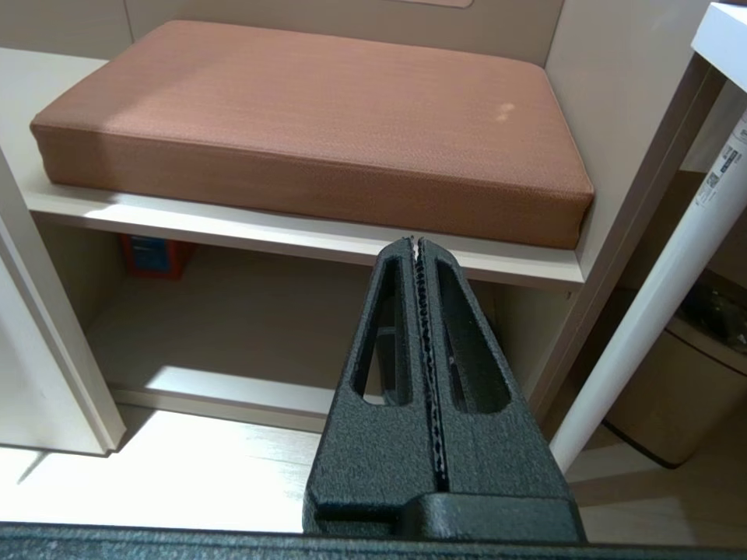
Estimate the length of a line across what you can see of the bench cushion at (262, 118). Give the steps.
Real span ~ 66.4 cm
Edge pixels: (65, 93), (580, 159)
Apparent span = sqrt((580 - 65)**2 + (159 - 93)**2) = 519 px
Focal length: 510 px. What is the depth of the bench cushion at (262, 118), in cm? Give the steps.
Depth = focal length * real span / apparent span = 510 * 66.4 / 519 = 65.2 cm
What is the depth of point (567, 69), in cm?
76.1
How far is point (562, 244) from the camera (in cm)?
62.8
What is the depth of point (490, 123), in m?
0.678
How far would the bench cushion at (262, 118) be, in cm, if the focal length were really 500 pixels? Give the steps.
Depth = focal length * real span / apparent span = 500 * 66.4 / 519 = 64.0 cm
